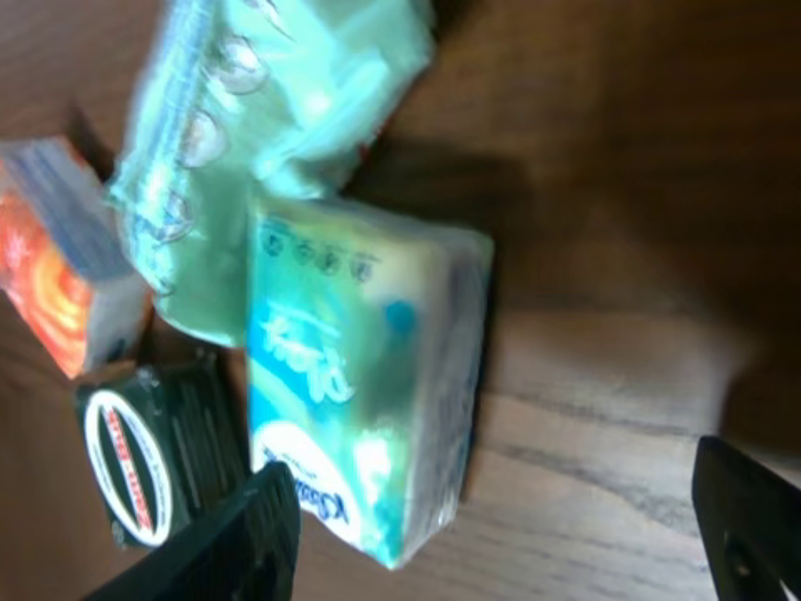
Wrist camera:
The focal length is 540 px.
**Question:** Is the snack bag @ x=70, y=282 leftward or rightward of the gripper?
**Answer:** left

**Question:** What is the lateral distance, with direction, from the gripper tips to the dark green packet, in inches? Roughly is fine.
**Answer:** 4 in left

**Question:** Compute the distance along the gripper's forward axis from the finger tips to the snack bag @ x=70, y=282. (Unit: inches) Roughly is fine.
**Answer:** 3 in

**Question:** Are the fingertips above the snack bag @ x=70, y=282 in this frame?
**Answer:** no

